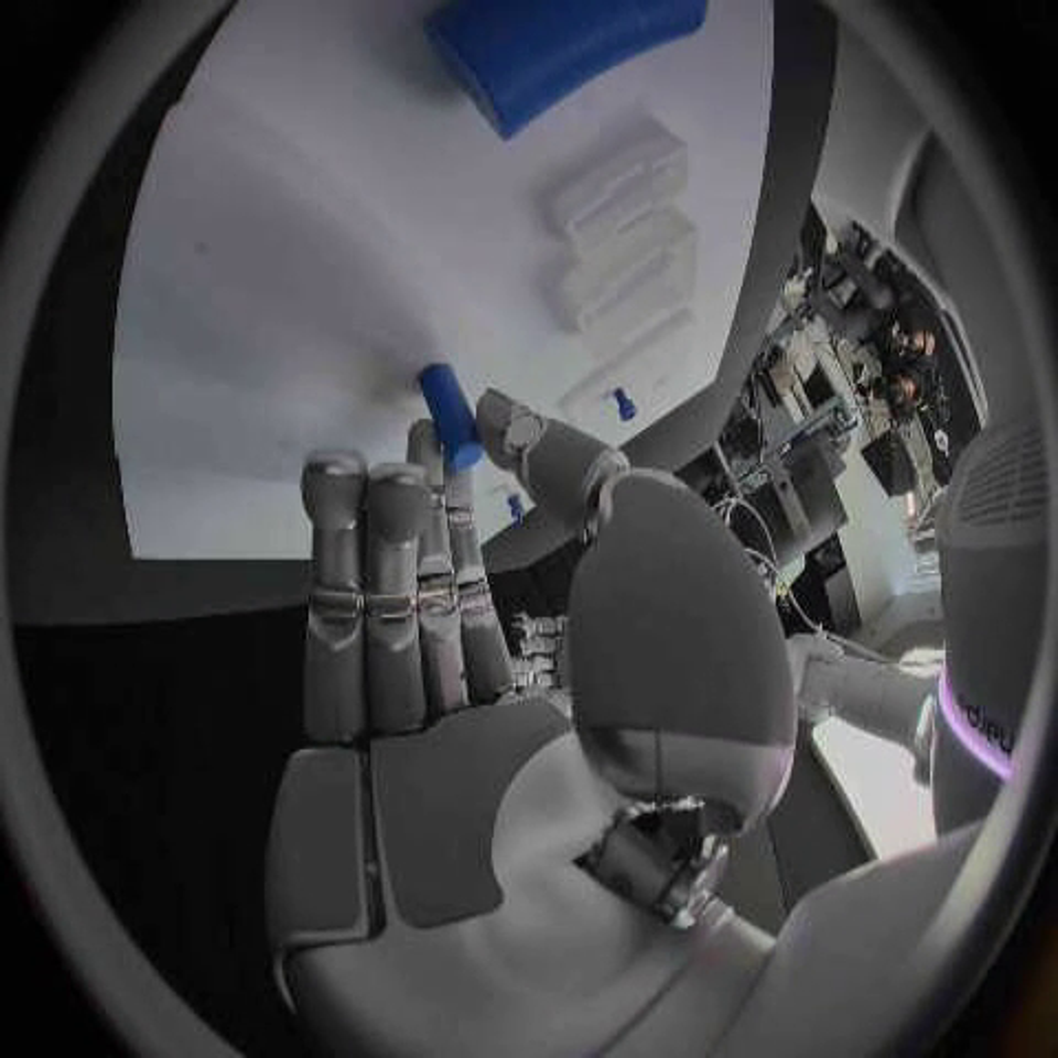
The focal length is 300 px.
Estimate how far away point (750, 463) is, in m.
1.051
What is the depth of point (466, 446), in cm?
12.0
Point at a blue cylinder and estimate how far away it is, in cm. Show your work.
Location: (457, 430)
Edges: (435, 364), (469, 467)
Apparent size = sqrt((469 - 435)**2 + (467 - 364)**2) = 108 px
True size ~ 4.6 cm
Distance = focal length * true size / apparent size = 300 * 4.6 / 108 = 12.8 cm
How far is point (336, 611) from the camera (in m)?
0.074
